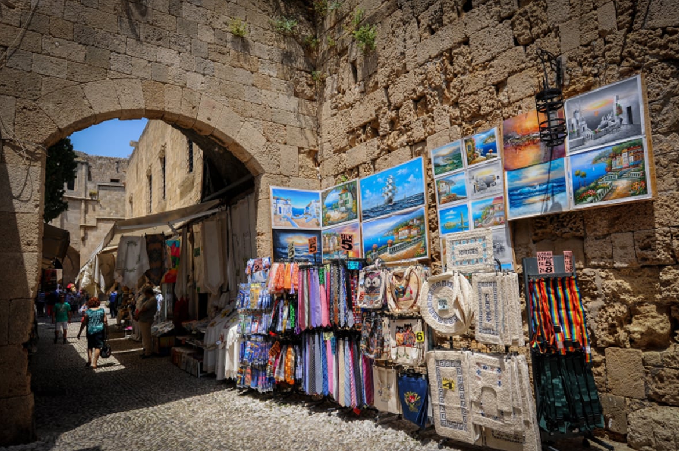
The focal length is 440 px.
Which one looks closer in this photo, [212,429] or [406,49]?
[212,429]

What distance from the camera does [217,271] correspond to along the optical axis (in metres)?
7.44

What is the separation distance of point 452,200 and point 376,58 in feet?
7.95

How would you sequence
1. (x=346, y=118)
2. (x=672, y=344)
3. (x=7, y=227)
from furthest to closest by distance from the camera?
1. (x=346, y=118)
2. (x=7, y=227)
3. (x=672, y=344)

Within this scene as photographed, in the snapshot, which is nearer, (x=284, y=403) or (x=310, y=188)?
(x=284, y=403)

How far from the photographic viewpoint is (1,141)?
433 cm

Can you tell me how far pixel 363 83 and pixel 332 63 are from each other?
88 centimetres

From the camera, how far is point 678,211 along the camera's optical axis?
3.14 metres

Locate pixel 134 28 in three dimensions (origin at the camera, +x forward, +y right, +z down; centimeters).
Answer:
(532, -247, -238)

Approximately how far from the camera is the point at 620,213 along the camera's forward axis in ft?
11.2

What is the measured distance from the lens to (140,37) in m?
5.34

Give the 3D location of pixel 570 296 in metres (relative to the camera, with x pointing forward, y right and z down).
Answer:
(3.19, 1.67, 0.51)

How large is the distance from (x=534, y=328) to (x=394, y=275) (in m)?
1.21

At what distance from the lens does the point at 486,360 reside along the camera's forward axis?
3.21 m

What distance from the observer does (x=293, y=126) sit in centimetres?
651

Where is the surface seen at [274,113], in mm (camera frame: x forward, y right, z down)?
(6337, -930, -1608)

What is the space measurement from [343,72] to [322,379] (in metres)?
4.21

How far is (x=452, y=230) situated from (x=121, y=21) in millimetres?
4556

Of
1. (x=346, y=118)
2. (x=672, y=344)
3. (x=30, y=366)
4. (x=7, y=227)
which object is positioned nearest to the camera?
(x=672, y=344)

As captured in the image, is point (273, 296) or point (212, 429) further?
point (273, 296)

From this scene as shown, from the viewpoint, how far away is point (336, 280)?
4.51m

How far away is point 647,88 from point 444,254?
205 centimetres

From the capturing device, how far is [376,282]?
4.05 meters
